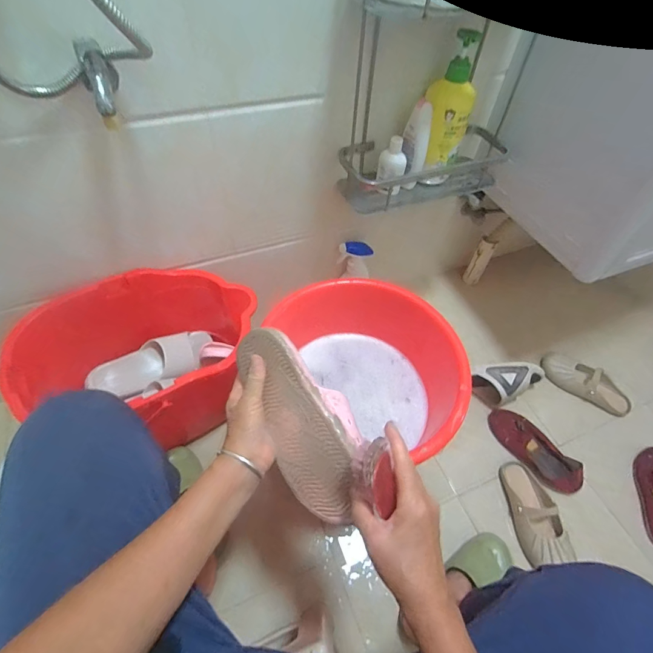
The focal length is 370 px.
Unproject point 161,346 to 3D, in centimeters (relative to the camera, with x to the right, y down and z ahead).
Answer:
(-37.5, 4.5, 83.0)

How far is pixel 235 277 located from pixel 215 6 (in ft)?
1.589

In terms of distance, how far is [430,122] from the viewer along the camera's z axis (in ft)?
2.175

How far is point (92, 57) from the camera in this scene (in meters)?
0.444

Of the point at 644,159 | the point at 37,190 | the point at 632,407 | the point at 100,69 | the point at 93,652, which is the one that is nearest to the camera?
the point at 93,652

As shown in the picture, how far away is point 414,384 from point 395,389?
1.60 inches

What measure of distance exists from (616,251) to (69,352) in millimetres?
1045

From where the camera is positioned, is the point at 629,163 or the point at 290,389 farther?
the point at 629,163

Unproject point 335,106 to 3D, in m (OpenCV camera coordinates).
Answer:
(0.017, -0.395, 0.656)

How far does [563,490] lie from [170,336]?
3.179 ft

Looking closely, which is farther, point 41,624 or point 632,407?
point 632,407

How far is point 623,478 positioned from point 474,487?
0.383 m

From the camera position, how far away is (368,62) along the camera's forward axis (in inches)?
24.41

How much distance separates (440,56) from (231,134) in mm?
400

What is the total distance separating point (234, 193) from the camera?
728 mm

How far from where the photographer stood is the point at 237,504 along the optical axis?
36.5 cm

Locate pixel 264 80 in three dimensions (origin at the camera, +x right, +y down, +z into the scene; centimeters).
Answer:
(-10.1, -40.1, 59.6)

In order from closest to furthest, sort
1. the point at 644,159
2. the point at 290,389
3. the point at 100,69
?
the point at 290,389 → the point at 100,69 → the point at 644,159

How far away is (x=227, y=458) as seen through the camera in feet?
1.252

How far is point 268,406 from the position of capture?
0.423m

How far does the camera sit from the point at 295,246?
85.8cm

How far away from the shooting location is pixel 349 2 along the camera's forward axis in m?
0.545

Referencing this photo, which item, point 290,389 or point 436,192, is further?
point 436,192
